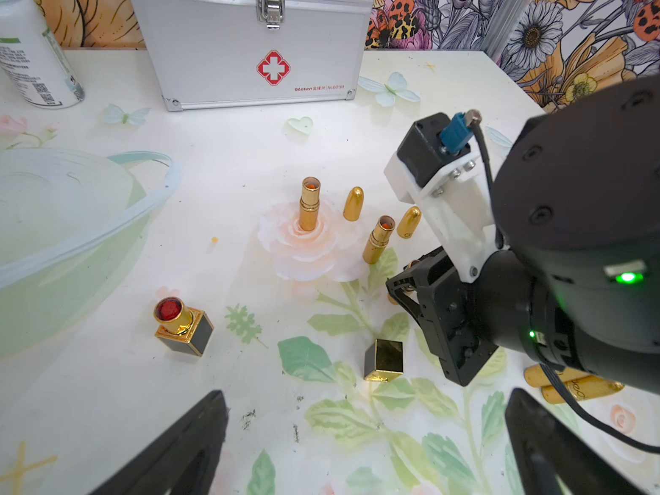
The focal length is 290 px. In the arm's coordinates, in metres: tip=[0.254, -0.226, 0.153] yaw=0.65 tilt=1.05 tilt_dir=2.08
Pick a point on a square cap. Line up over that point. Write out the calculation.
Square cap: at (384, 360)
Going straight down, the gripper lands at: (323, 426)
Gap right in the picture ≈ 0.040 m
Gap up in the picture ≈ 0.041 m
Picture right, in the arm's axes = (cos(yaw), sin(yaw)) = (cos(0.65), sin(0.65)) = (0.796, 0.605)
Picture up, in the arm's axes = (-sin(yaw), cos(yaw)) = (-0.605, 0.796)
Move = gap right × picture right + gap up × picture up = 0.040 × (0.796, 0.605) + 0.041 × (-0.605, 0.796) = (0.007, 0.057) m
New position = tip + move = (0.254, -0.226) + (0.007, 0.057) = (0.261, -0.169) m
Length of the move = √(0.007² + 0.057²) = 0.057 m
Lined up before the move (within 0.02 m)? 0.057 ≥ 0.02, so no
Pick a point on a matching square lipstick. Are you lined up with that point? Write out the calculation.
Matching square lipstick: at (183, 326)
Going straight down, the gripper lands at: (323, 426)
Gap right in the picture ≈ -0.103 m
Gap up in the picture ≈ 0.053 m
Picture right, in the arm's axes = (cos(yaw), sin(yaw)) = (cos(0.65), sin(0.65)) = (0.796, 0.605)
Picture up, in the arm's axes = (-sin(yaw), cos(yaw)) = (-0.605, 0.796)
Move = gap right × picture right + gap up × picture up = -0.103 × (0.796, 0.605) + 0.053 × (-0.605, 0.796) = (-0.114, -0.020) m
New position = tip + move = (0.254, -0.226) + (-0.114, -0.020) = (0.140, -0.246) m
Length of the move = √((-0.114)² + (-0.020)²) = 0.116 m
Lined up (within 0.02 m)? 0.116 ≥ 0.02, so no
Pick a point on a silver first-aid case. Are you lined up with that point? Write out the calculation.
Silver first-aid case: at (253, 53)
Going straight down, the gripper lands at: (323, 426)
Gap right in the picture ≈ -0.117 m
Gap up in the picture ≈ 0.353 m
Picture right, in the arm's axes = (cos(yaw), sin(yaw)) = (cos(0.65), sin(0.65)) = (0.796, 0.605)
Picture up, in the arm's axes = (-sin(yaw), cos(yaw)) = (-0.605, 0.796)
Move = gap right × picture right + gap up × picture up = -0.117 × (0.796, 0.605) + 0.353 × (-0.605, 0.796) = (-0.307, 0.210) m
New position = tip + move = (0.254, -0.226) + (-0.307, 0.210) = (-0.053, -0.016) m
Length of the move = √((-0.307)² + 0.210²) = 0.372 m
Lined up (within 0.02 m)? 0.372 ≥ 0.02, so no
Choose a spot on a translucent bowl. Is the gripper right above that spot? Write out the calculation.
Translucent bowl: at (51, 246)
Going straight down, the gripper lands at: (323, 426)
Gap right in the picture ≈ -0.239 m
Gap up in the picture ≈ 0.122 m
Picture right, in the arm's axes = (cos(yaw), sin(yaw)) = (cos(0.65), sin(0.65)) = (0.796, 0.605)
Picture up, in the arm's axes = (-sin(yaw), cos(yaw)) = (-0.605, 0.796)
Move = gap right × picture right + gap up × picture up = -0.239 × (0.796, 0.605) + 0.122 × (-0.605, 0.796) = (-0.264, -0.047) m
New position = tip + move = (0.254, -0.226) + (-0.264, -0.047) = (-0.010, -0.273) m
Length of the move = √((-0.264)² + (-0.047)²) = 0.268 m
Lined up (within 0.02 m)? 0.268 ≥ 0.02, so no
